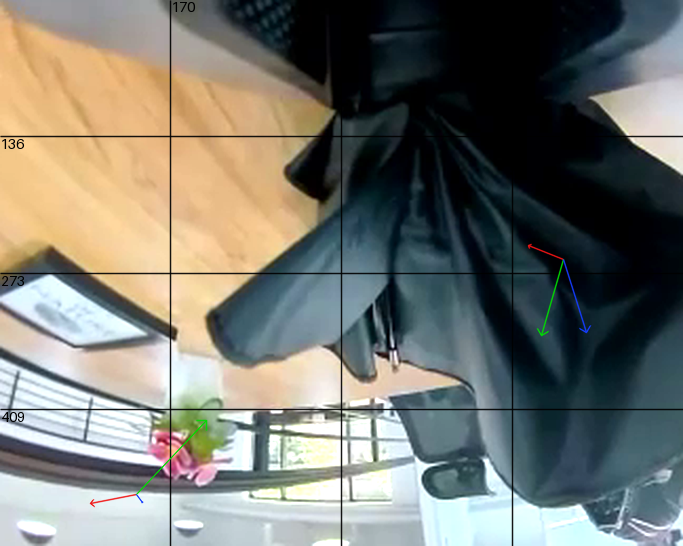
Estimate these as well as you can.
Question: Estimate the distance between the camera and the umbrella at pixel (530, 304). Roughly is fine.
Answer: 0.08 metres

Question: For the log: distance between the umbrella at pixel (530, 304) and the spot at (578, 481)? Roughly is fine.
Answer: 0.05 metres

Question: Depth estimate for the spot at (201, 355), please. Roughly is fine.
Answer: 0.40 metres

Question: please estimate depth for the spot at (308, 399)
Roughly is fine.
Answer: 0.62 metres

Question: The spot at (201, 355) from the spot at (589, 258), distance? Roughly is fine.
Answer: 0.42 metres

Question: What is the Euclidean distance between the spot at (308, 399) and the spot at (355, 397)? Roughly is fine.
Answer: 0.09 metres

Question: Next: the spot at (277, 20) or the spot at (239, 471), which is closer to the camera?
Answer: The spot at (277, 20)

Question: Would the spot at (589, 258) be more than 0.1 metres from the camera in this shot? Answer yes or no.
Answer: No

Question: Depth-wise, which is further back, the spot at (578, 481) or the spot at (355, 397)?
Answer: The spot at (355, 397)

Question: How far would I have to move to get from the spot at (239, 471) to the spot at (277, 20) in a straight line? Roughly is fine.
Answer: 1.31 metres

